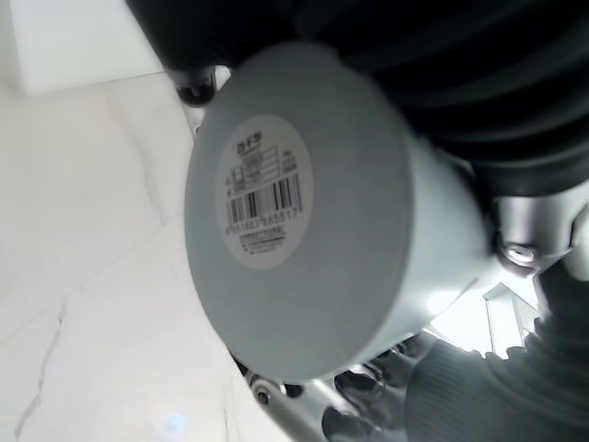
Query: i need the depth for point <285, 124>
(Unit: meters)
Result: 0.067
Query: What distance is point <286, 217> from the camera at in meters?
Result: 0.069
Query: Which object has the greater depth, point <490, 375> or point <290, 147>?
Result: point <490, 375>
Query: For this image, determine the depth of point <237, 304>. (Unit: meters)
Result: 0.082
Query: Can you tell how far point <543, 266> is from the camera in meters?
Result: 0.085
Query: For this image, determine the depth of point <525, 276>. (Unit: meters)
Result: 0.090
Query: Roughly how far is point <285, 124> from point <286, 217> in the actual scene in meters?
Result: 0.022
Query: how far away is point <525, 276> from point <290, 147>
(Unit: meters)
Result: 0.083
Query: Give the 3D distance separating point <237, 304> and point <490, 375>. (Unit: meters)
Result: 0.079
